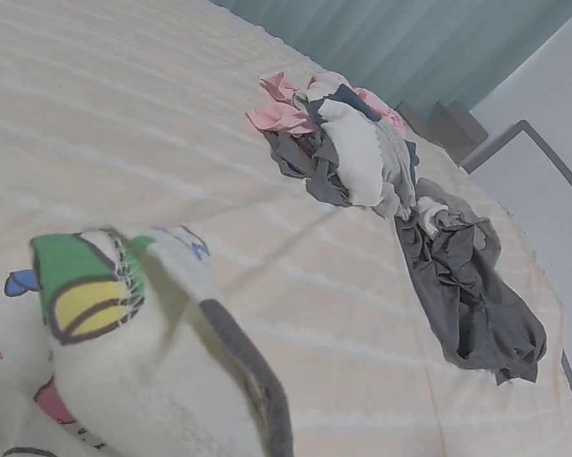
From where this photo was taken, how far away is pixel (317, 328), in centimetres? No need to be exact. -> Its depth is about 32 cm.
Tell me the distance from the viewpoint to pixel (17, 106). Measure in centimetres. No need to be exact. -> Close to 26 cm.
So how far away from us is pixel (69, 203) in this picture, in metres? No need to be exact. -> The camera is 0.24 m from pixel (69, 203).
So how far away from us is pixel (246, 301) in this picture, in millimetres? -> 283 mm from the camera.
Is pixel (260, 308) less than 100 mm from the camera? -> no
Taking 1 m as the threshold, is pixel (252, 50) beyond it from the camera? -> no
